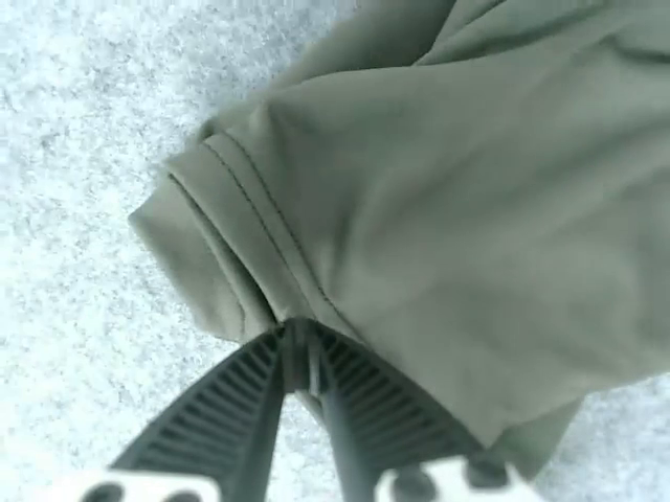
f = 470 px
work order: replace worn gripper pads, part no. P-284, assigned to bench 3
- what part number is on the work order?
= the part number is P-284.
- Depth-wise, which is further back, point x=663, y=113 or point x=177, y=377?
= point x=177, y=377
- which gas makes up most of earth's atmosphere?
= nitrogen
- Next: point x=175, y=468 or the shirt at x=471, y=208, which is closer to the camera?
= point x=175, y=468
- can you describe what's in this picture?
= a dark ribbed gripper is at the stitched edge of a crumpled grayish-green cloth on a light mottled surface.
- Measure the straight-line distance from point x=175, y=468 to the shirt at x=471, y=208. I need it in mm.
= 105
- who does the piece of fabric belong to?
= i can't tell who owns it from a photo.
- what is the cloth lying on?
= it's lying on a pale, speckled surface.
